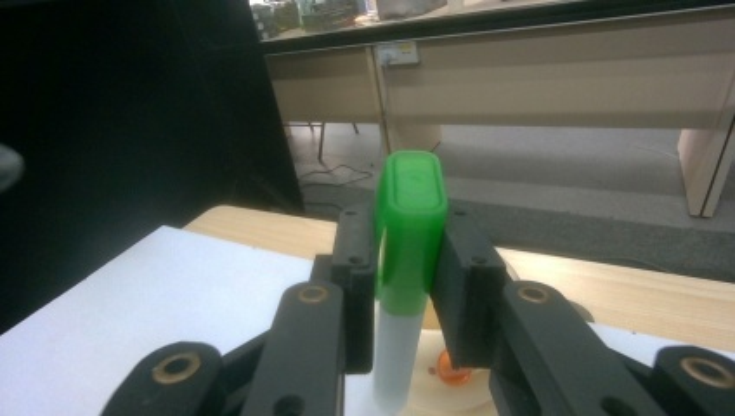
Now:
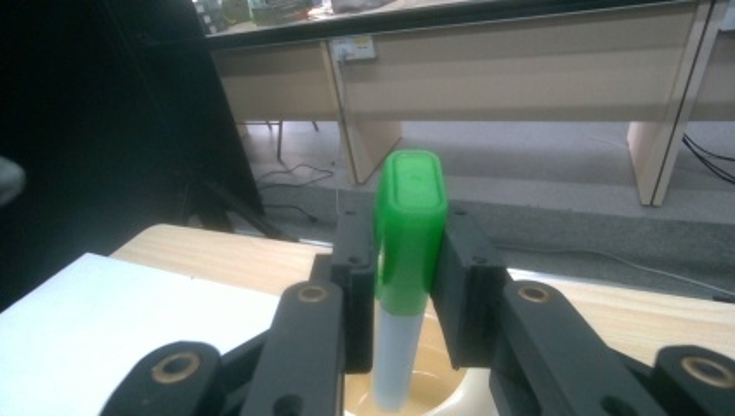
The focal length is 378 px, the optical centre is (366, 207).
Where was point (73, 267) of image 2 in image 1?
[150, 238]
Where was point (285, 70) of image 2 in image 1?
[330, 74]
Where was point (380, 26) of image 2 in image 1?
[422, 32]
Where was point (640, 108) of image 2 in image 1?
[692, 115]
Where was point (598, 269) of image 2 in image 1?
hidden
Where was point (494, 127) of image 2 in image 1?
[535, 134]
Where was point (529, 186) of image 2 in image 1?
[569, 193]
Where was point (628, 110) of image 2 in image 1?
[679, 116]
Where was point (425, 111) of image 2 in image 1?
[465, 115]
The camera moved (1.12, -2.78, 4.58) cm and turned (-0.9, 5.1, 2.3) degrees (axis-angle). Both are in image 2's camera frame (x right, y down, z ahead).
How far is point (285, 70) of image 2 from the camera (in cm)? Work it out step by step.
Match in image 1: (330, 74)
Lens distortion: small
Without the rotation = (330, 74) rotated by (0.9, -5.1, -2.3) degrees = (290, 68)
Shift in x = 290 - 285 = 5 px, too small to triangulate
Depth ≈ 158.4 cm
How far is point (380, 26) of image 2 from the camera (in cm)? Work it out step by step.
Match in image 1: (422, 32)
Lens distortion: small
Without the rotation = (422, 32) rotated by (0.9, -5.1, -2.3) degrees = (381, 25)
Shift in x = 381 - 380 = 1 px, too small to triangulate
Depth ≈ 110.1 cm
